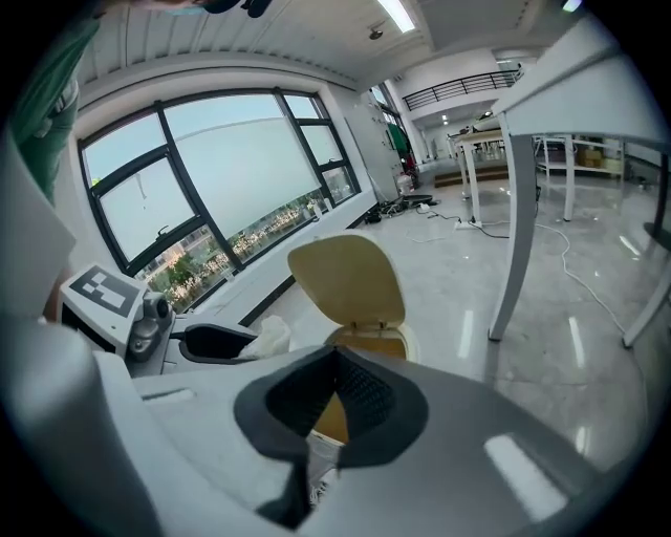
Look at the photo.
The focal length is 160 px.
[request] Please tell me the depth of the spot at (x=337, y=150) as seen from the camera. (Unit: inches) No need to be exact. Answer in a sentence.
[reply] The camera is separated from the spot at (x=337, y=150) by 99 in.
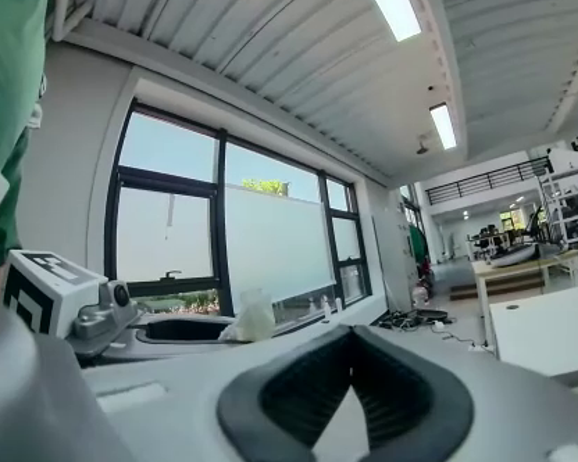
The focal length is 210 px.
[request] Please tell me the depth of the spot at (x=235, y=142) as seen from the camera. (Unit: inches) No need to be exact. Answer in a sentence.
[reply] The camera is separated from the spot at (x=235, y=142) by 91 in.
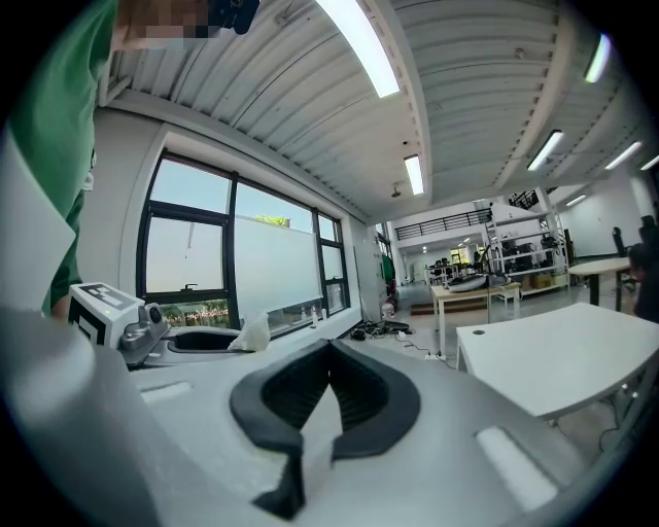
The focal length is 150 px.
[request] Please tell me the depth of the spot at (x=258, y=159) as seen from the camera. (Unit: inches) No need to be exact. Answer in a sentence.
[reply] The camera is separated from the spot at (x=258, y=159) by 65 in.
